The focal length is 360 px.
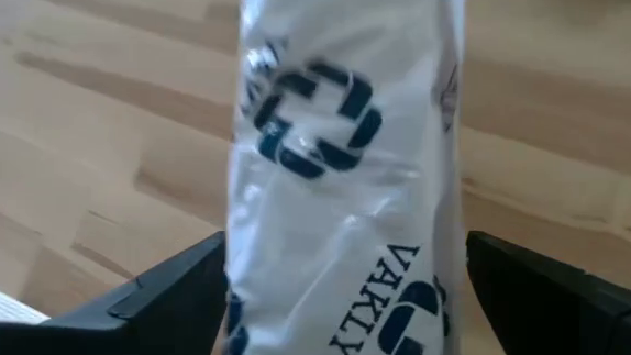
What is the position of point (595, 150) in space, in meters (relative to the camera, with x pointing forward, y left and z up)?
(0.150, -0.121, 0.012)

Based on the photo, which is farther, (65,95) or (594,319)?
(65,95)

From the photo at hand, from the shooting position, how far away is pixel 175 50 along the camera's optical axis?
207mm

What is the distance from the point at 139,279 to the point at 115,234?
0.482 feet

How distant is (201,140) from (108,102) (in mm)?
68

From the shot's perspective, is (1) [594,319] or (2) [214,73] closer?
(1) [594,319]

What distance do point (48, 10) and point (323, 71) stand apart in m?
0.257

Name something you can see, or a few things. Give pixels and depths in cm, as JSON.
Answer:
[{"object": "white plastic packet", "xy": [343, 182], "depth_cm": 6.6}]

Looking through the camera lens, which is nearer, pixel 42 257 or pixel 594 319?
pixel 594 319

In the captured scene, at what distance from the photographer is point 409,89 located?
67mm

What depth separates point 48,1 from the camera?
9.27 inches

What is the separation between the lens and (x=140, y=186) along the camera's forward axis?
0.200 m

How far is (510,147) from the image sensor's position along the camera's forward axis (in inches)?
6.22

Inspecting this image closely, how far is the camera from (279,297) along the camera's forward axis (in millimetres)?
66

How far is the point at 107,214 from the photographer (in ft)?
0.665

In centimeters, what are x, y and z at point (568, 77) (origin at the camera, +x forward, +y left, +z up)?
(15.6, -11.3, 4.5)

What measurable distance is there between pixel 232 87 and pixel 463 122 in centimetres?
12.0

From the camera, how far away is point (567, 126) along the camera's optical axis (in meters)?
0.154
